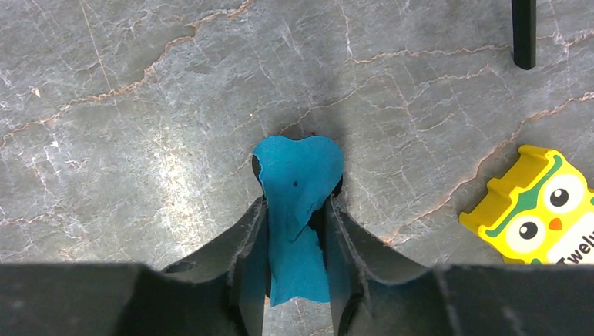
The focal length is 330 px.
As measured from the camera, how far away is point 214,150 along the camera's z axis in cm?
15.5

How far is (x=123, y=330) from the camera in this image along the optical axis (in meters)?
0.032

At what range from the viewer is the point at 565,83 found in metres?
0.150

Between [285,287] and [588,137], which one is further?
[588,137]

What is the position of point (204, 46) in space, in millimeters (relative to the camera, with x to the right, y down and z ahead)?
(-41, -53, 146)

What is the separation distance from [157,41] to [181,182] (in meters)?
0.064

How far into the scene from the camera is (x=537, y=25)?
0.145 m

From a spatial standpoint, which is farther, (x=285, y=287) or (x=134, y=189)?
(x=134, y=189)

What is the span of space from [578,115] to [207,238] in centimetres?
18.5

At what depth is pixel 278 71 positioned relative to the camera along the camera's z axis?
14.8 centimetres

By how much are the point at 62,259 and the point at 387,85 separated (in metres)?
0.177

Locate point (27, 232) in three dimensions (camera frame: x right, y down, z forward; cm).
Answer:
(-13.1, 3.1, 16.2)

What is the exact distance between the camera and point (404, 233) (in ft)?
0.533

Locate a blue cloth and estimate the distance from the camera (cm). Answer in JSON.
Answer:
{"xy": [296, 169], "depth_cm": 13.2}

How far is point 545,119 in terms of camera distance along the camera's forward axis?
153mm

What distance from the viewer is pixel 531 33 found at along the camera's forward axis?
131 mm

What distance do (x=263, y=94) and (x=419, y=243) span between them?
104 mm
